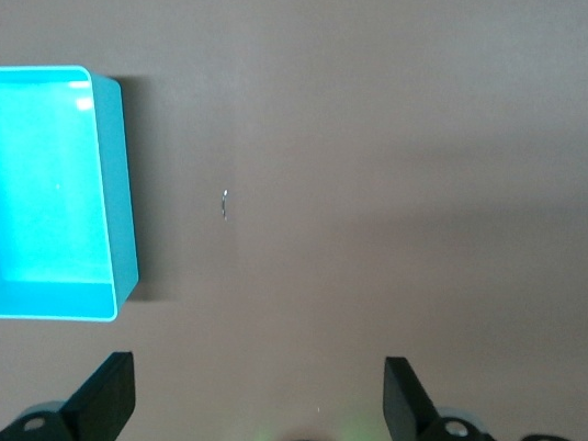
1. Give the depth of point (298, 329) relative to the camera. Answer in a sentence.
Point (298, 329) sits about 66.8 centimetres away.
2. Give the depth of point (485, 319) relative to the camera. Answer in a sentence.
Point (485, 319) sits about 65.2 centimetres away.
3. Give the depth of point (168, 338) relative to the camera. Answer in a sentence.
Point (168, 338) sits about 68.0 centimetres away.
4. Give the depth of point (9, 100) relative to the camera. Answer in a sentence.
Point (9, 100) sits about 59.0 centimetres away.
5. Give the depth of point (111, 323) relative to the camera. Answer in a sentence.
Point (111, 323) sits about 67.7 centimetres away.
